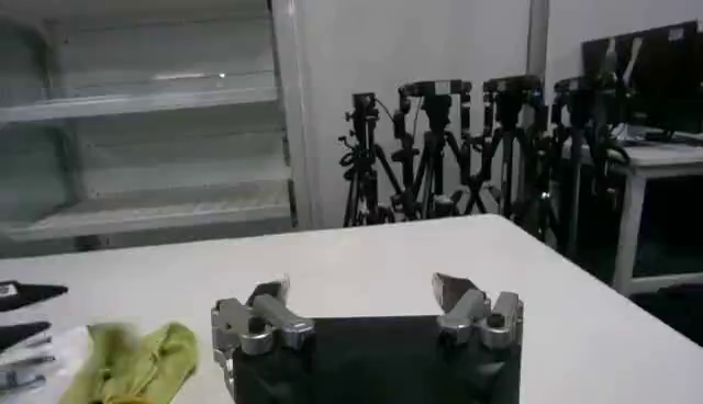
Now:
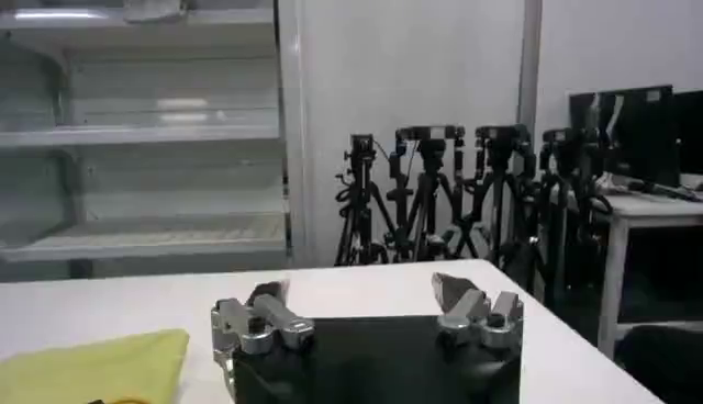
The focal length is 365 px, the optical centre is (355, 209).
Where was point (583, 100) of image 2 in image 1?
[598, 46]
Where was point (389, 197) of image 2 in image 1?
[394, 158]
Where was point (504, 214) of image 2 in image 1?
[515, 171]
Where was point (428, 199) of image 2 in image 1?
[435, 158]
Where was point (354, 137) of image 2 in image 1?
[355, 97]
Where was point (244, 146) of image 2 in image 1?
[242, 113]
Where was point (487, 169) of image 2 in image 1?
[495, 125]
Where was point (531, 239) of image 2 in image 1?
[543, 195]
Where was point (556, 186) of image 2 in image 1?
[568, 140]
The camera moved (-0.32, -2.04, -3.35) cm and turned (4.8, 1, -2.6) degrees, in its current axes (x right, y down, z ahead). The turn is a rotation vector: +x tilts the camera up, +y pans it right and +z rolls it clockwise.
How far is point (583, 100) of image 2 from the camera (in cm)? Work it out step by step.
In image 1: (598, 46)
Lens distortion: small
Corrected for the turn = (598, 46) rotated by (-4.8, -1, 2.6) degrees = (588, 93)
Disparity in y = 93 − 100 = -7 px, too small to triangulate
Estimated depth ≈ 168.7 cm
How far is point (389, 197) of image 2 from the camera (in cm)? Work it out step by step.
In image 1: (394, 158)
Lens distortion: small
Corrected for the turn = (394, 158) rotated by (-4.8, -1, 2.6) degrees = (389, 191)
Disparity in y = 191 − 197 = -6 px, too small to triangulate
Estimated depth ≈ 128.8 cm
